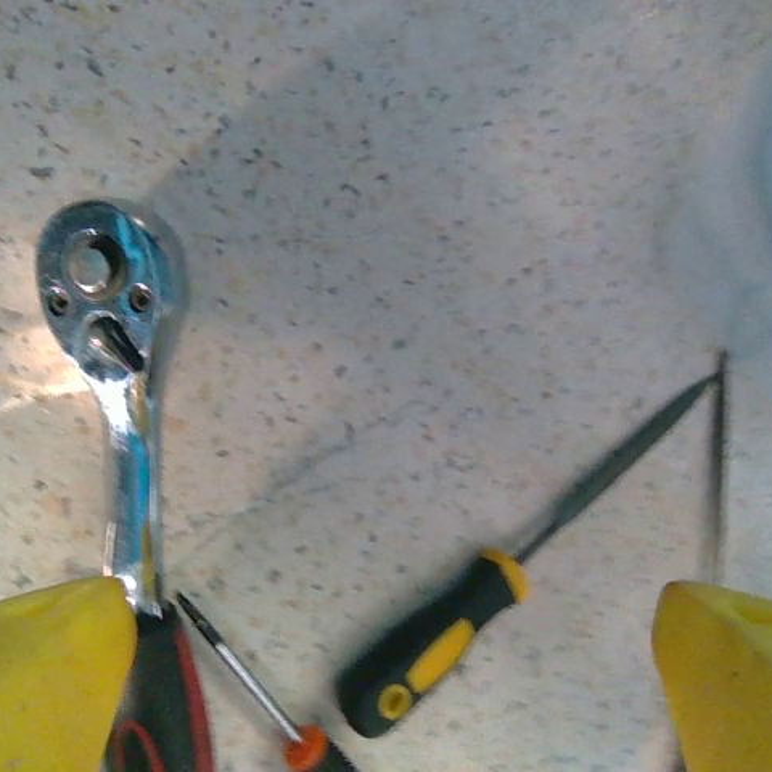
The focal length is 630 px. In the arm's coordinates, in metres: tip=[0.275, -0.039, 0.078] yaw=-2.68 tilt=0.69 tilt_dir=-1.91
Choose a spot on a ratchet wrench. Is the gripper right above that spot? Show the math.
Ratchet wrench: at (110, 258)
Where the gripper would land: (251, 524)
Gap right in the image ≈ -0.034 m
Gap up in the image ≈ 0.058 m
Image right, in the arm's axes = (cos(yaw), sin(yaw)) = (cos(-2.68), sin(-2.68)) = (-0.895, -0.445)
Image up, in the arm's axes = (-sin(yaw), cos(yaw)) = (0.445, -0.895)
Move = gap right × image right + gap up × image up = -0.034 × (-0.895, -0.445) + 0.058 × (0.445, -0.895) = (0.056, -0.037) m
New position = tip + move = (0.275, -0.039) + (0.056, -0.037) = (0.331, -0.076) m
Distance to move = √(0.056² + (-0.037)²) = 0.067 m
Lined up (within 0.02 m)? 0.067 ≥ 0.02, so no
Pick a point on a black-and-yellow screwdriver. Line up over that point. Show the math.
Black-and-yellow screwdriver: at (394, 674)
Where the gripper would land: (251, 524)
Gap right in the image ≈ 0.031 m
Gap up in the image ≈ -0.038 m
Image right, in the arm's axes = (cos(yaw), sin(yaw)) = (cos(-2.68), sin(-2.68)) = (-0.895, -0.445)
Image up, in the arm's axes = (-sin(yaw), cos(yaw)) = (0.445, -0.895)
Move = gap right × image right + gap up × image up = 0.031 × (-0.895, -0.445) + (-0.038) × (0.445, -0.895) = (-0.045, 0.020) m
New position = tip + move = (0.275, -0.039) + (-0.045, 0.020) = (0.230, -0.019) m
Distance to move = √((-0.045)² + 0.020²) = 0.049 m
Lined up before the move (within 0.02 m)? 0.049 ≥ 0.02, so no
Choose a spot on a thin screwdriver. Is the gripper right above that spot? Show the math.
Thin screwdriver: at (320, 748)
Where the gripper would land: (251, 524)
Gap right in the image ≈ 0.014 m
Gap up in the image ≈ -0.054 m
Image right, in the arm's axes = (cos(yaw), sin(yaw)) = (cos(-2.68), sin(-2.68)) = (-0.895, -0.445)
Image up, in the arm's axes = (-sin(yaw), cos(yaw)) = (0.445, -0.895)
Move = gap right × image right + gap up × image up = 0.014 × (-0.895, -0.445) + (-0.054) × (0.445, -0.895) = (-0.037, 0.042) m
New position = tip + move = (0.275, -0.039) + (-0.037, 0.042) = (0.238, 0.003) m
Distance to move = √((-0.037)² + 0.042²) = 0.056 m
Lined up (within 0.02 m)? 0.056 ≥ 0.02, so no
